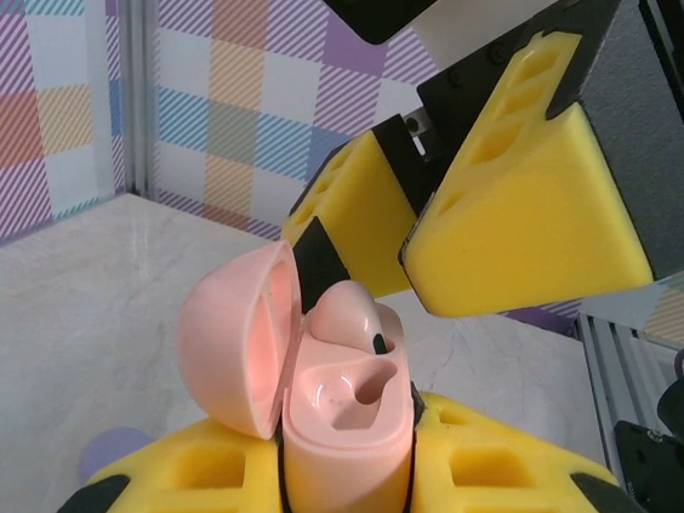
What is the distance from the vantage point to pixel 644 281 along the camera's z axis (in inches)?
3.16

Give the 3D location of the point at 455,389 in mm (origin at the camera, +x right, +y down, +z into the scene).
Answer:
(118, 139, 498)

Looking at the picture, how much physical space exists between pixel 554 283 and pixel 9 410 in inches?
17.60

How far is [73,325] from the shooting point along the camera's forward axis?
0.48 metres

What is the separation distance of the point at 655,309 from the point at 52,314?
746 millimetres

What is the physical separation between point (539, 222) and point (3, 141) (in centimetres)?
68.5

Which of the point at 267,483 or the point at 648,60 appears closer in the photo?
the point at 267,483

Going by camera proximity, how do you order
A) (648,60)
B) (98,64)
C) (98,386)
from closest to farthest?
(648,60) < (98,386) < (98,64)

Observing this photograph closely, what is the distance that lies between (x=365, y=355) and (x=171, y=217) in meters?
0.69

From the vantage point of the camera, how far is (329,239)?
0.14 m

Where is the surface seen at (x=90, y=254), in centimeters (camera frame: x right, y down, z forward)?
(-31.6, -0.3, 59.7)

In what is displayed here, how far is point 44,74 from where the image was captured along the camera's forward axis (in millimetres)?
603

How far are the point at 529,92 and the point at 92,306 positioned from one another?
1.732 feet

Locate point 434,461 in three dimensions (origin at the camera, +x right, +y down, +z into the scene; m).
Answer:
(0.013, 0.028, 0.065)

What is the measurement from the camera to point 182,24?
697 millimetres

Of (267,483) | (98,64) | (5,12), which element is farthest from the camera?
(98,64)

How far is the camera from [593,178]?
76 mm

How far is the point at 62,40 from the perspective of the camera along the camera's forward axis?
24.15 inches

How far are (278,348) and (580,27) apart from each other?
0.279 feet

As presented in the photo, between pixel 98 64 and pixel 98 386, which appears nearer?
pixel 98 386

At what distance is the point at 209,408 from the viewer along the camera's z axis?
6.9cm

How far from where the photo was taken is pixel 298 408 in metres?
0.07

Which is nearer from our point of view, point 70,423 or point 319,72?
point 70,423
